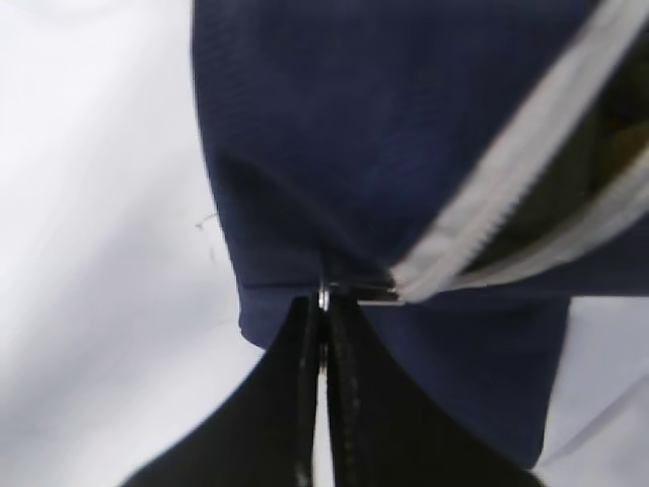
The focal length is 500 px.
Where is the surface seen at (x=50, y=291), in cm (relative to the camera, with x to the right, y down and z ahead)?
(-15.0, 3.6, 27.2)

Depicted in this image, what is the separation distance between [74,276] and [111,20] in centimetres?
20.6

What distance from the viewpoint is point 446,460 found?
0.060 m

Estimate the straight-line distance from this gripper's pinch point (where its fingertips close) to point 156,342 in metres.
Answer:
0.154

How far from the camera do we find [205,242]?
0.271m

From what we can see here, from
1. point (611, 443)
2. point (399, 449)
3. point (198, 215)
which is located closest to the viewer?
point (399, 449)

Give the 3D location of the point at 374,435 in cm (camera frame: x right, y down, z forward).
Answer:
(0.6, 2.8, 6.6)

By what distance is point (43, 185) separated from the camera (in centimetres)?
30.6

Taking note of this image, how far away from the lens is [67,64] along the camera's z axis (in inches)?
13.97

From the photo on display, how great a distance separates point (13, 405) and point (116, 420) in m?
0.055

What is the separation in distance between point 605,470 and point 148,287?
22.5cm

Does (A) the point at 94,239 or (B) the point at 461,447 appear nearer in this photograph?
(B) the point at 461,447

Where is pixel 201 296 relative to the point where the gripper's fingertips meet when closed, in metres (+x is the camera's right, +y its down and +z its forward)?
(-0.063, 0.011, 0.133)

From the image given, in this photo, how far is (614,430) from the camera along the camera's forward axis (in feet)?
0.685

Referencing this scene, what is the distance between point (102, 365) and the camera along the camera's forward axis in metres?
0.248

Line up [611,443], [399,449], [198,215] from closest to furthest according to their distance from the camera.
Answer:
[399,449]
[611,443]
[198,215]

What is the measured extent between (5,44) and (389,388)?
421 millimetres

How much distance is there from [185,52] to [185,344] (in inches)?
8.17

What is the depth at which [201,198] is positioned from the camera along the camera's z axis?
0.287 meters

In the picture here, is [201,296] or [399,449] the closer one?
[399,449]

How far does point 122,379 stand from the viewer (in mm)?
243

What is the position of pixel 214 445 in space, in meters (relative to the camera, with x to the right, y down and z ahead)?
(-0.014, 0.028, 0.064)

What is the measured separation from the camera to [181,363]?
0.239 meters

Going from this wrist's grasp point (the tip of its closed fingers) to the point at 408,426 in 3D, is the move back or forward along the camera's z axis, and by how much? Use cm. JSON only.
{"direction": "back", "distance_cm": 5.2}

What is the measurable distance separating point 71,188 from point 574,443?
296 millimetres

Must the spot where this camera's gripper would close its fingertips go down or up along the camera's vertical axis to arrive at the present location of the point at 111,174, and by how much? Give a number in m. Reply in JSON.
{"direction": "up", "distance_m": 0.056}

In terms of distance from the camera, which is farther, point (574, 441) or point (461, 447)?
point (574, 441)
